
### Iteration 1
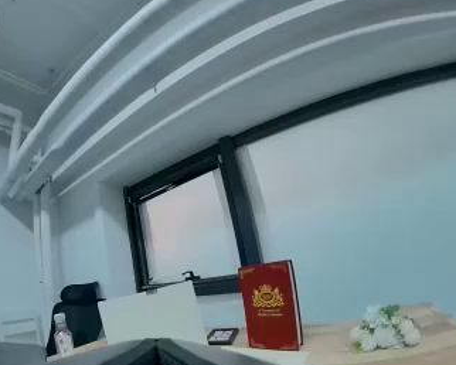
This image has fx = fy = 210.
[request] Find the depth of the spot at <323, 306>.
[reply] 1.05 meters from the camera.

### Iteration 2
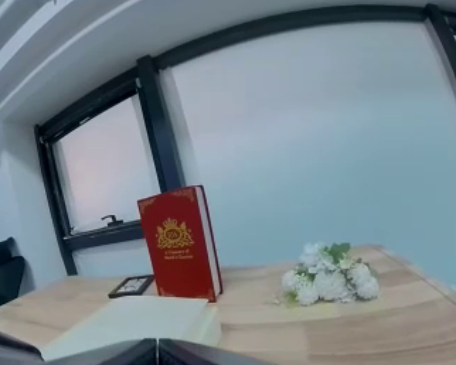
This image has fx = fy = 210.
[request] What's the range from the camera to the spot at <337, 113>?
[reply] Maybe 1.04 meters.
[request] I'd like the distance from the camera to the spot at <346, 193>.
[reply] I'd say 1.02 meters.
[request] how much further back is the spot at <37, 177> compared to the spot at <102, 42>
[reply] About 0.21 meters further away.

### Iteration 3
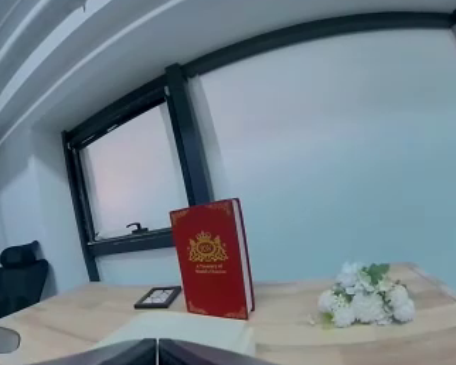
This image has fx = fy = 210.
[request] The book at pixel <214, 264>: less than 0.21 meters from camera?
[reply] Nope.
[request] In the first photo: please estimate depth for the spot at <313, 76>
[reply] Roughly 1.14 meters from the viewpoint.

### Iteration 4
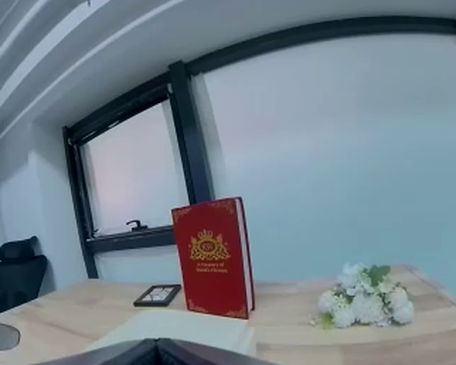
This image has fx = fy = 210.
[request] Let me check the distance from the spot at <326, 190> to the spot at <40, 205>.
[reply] Approximately 1.55 meters.
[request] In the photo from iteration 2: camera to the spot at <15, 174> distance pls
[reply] Maybe 0.91 meters.
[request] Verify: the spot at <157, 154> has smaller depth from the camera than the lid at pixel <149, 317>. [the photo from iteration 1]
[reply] Nope.
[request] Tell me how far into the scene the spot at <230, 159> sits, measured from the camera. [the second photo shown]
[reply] Close to 1.08 meters.
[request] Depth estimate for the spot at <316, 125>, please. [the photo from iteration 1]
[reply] 1.33 meters.
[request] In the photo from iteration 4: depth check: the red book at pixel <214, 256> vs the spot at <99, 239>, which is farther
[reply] Looks like the spot at <99, 239>.
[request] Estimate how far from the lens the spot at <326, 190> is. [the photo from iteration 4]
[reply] It's about 1.01 meters away.
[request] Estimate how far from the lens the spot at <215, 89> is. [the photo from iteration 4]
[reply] 1.15 meters, roughly.
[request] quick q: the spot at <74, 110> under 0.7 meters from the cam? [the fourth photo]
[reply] Nope.
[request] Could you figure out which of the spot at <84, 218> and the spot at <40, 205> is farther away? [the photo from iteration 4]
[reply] The spot at <84, 218> lies farther out.
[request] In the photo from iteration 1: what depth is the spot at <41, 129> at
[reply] Maybe 0.99 meters.
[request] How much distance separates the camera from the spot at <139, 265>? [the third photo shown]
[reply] Depth: 1.14 meters.
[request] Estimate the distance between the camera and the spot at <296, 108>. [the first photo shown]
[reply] 1.34 meters or so.
